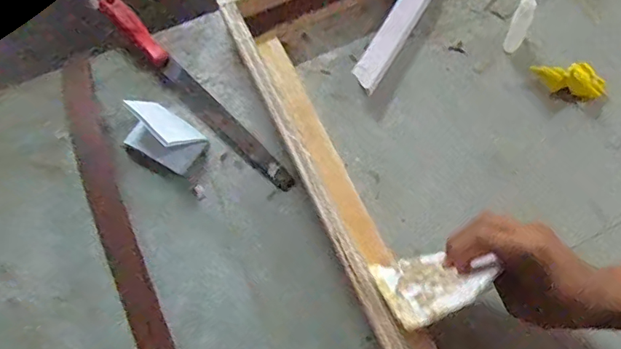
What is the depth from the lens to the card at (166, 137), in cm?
51.2
